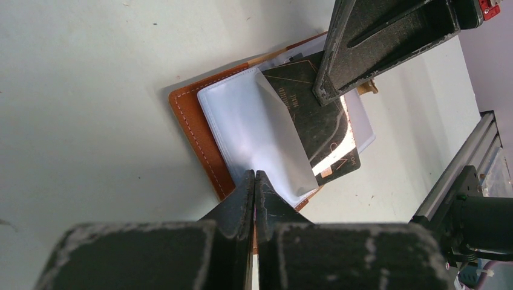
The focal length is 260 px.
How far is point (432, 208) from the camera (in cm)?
30.3
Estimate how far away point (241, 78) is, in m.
0.155
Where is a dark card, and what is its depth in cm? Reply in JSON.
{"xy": [321, 122], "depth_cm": 17.2}
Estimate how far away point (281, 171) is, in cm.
16.5
